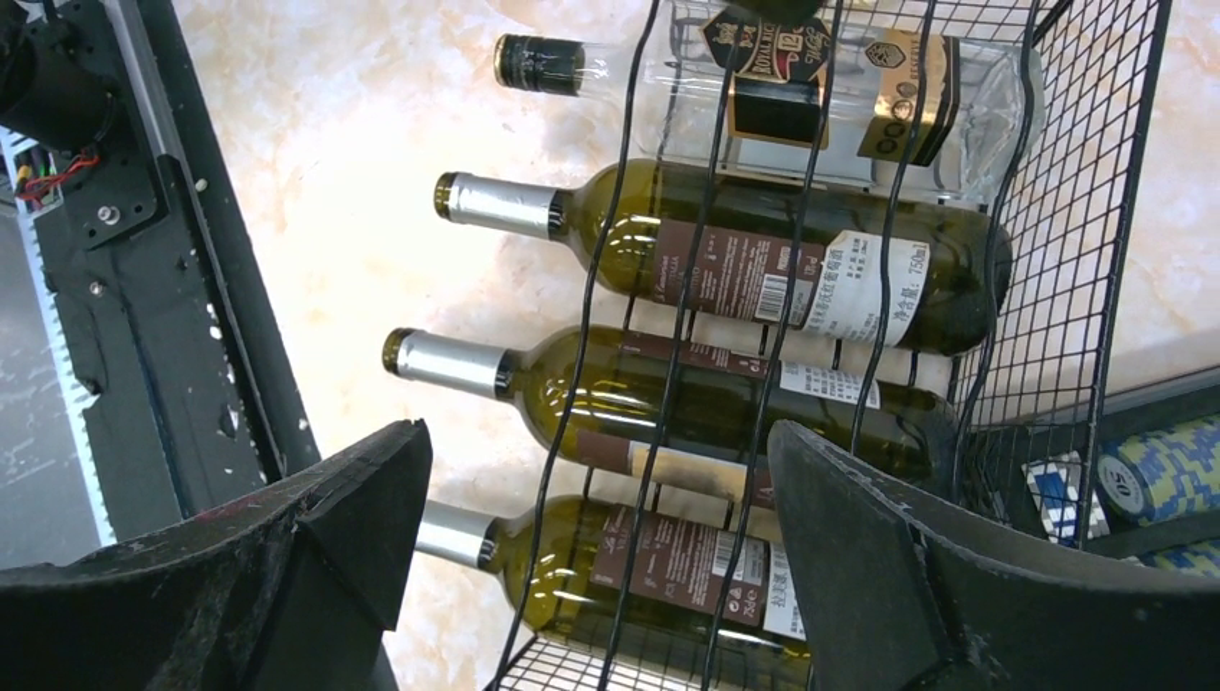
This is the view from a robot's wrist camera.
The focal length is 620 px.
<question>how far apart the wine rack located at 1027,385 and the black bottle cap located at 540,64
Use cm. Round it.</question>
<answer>33</answer>
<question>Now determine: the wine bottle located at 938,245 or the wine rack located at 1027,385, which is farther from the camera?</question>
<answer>wine rack</answer>
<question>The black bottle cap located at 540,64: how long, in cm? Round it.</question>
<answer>5</answer>
